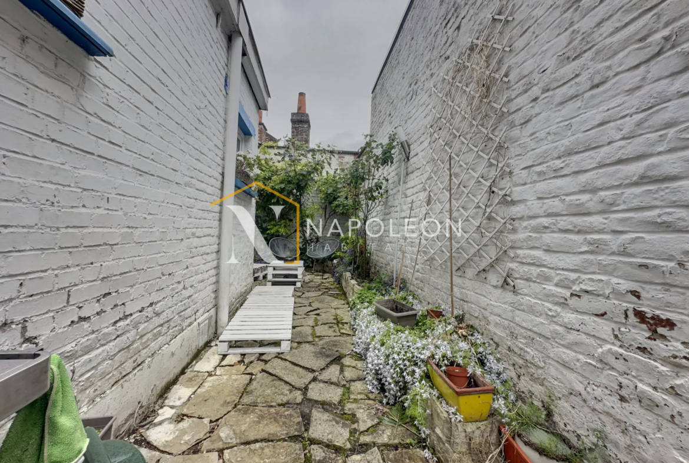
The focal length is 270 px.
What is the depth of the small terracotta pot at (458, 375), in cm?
168.6
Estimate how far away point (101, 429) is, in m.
1.159
